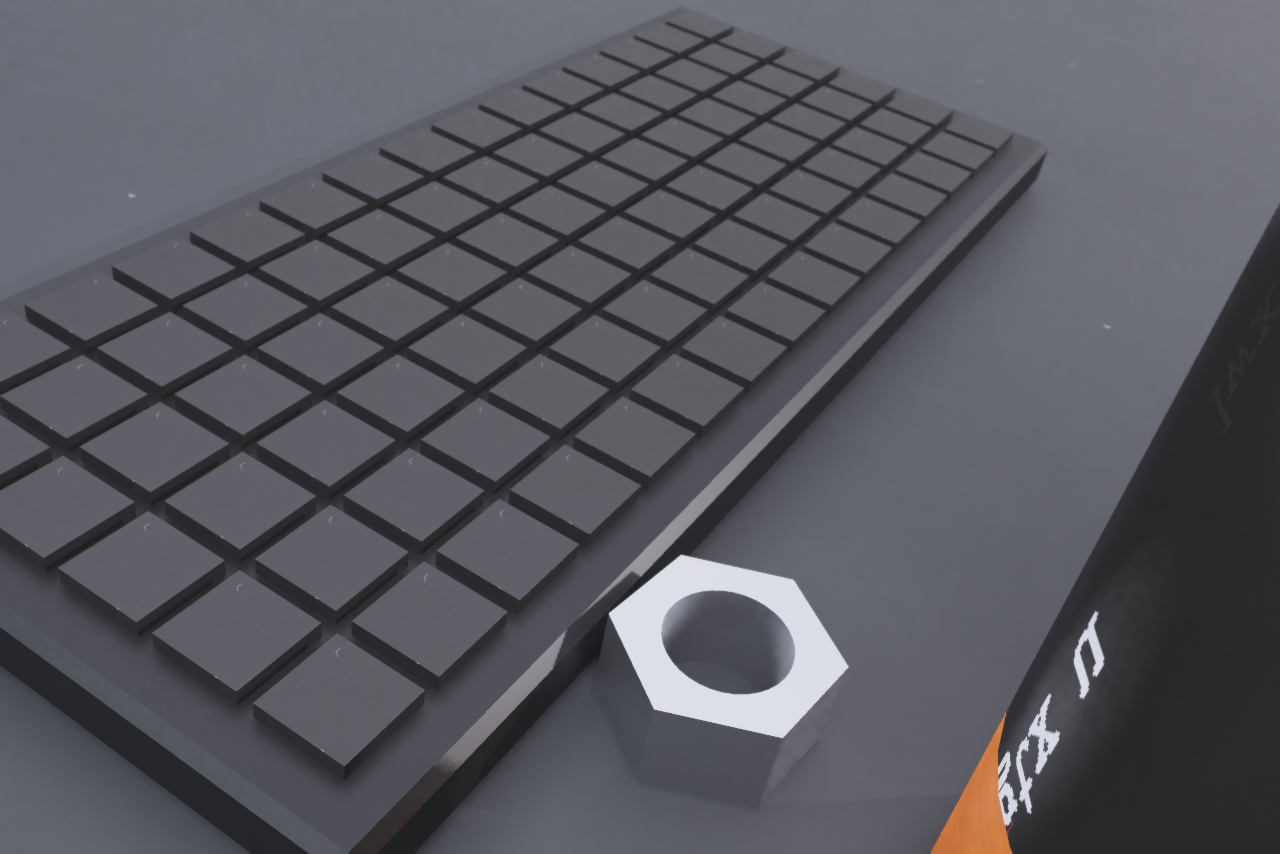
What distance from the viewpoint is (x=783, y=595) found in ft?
0.641

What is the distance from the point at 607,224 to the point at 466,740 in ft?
0.468

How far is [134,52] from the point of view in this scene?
347 mm

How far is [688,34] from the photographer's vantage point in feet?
1.247

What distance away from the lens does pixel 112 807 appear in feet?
0.549

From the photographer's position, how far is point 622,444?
0.219 m

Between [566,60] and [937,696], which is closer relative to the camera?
[937,696]

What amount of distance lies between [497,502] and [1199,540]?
0.118 meters

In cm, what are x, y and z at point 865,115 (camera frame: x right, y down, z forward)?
(6.6, -9.1, 35.9)

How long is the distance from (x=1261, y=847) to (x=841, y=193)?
0.746 feet

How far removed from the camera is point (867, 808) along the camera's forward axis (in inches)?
7.36

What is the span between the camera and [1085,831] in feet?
0.404

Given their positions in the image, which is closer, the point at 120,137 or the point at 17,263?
the point at 17,263

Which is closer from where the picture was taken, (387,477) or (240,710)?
(240,710)

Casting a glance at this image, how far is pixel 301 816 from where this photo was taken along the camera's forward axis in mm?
155

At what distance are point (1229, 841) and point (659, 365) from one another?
15.4 cm

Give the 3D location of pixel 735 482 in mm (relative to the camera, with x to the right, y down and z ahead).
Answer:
(17, 10, 226)
